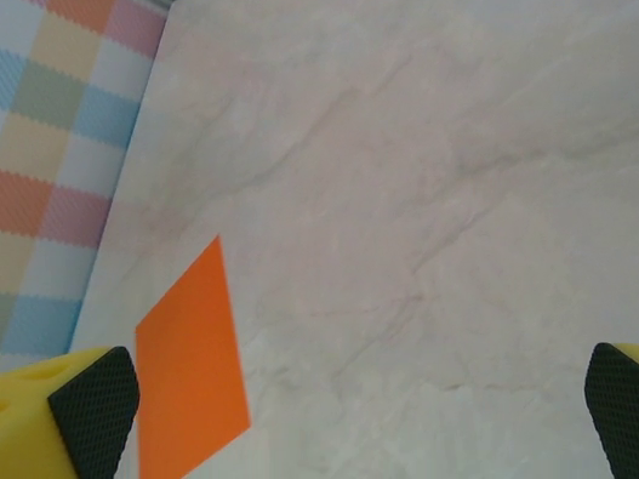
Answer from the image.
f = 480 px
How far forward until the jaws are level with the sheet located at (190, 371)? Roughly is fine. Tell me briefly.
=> Approximately 26 cm.
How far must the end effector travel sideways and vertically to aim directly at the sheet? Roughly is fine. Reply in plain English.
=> 16 cm left and 28 cm down to line up with the sheet.
